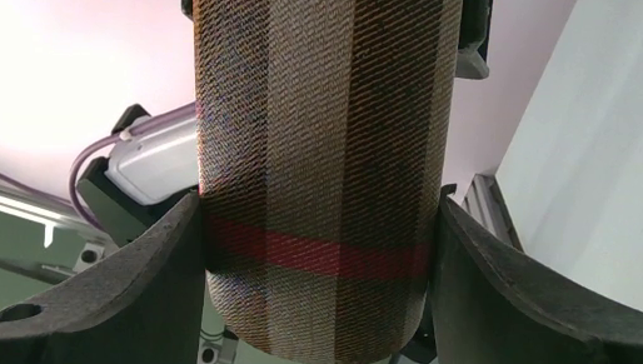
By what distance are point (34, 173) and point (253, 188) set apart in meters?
0.916

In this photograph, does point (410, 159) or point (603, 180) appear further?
point (603, 180)

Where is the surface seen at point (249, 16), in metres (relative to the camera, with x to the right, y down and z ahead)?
(-0.014, -0.032, 0.104)

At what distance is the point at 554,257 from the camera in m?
0.525

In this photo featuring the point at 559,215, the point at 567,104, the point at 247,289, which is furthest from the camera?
the point at 567,104

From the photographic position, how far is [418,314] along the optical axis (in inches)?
5.39

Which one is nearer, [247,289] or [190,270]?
[190,270]

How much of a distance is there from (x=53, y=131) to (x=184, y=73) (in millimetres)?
252

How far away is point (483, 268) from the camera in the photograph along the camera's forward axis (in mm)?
93

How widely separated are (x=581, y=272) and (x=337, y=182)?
42.8 centimetres

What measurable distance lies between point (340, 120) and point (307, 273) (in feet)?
0.122

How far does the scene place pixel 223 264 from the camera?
0.424 feet

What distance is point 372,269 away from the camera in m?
0.122

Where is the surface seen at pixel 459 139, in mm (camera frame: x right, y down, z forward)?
(208, -65, 810)

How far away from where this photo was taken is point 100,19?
76.0cm

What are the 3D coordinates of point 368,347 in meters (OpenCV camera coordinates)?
(0.011, 0.039, 0.131)

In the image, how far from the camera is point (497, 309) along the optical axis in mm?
83

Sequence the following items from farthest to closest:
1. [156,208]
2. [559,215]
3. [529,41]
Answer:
[529,41] > [559,215] > [156,208]

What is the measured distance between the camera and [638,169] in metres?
0.426

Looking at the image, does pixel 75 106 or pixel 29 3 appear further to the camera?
pixel 75 106

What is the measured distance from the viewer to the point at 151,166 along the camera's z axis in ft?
1.397

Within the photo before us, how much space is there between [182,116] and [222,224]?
304mm

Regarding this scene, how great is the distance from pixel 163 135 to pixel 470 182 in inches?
22.06
